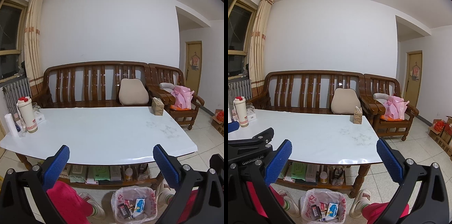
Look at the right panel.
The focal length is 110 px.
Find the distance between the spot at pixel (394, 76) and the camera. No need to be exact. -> 170 cm.
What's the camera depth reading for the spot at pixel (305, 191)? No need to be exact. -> 63 cm.
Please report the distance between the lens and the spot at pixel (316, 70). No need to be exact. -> 156 cm.
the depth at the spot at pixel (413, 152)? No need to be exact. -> 111 cm.
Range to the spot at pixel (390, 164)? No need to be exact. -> 9 cm.
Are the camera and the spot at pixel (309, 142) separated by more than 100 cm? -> No.
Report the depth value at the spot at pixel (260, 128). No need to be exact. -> 51 cm.
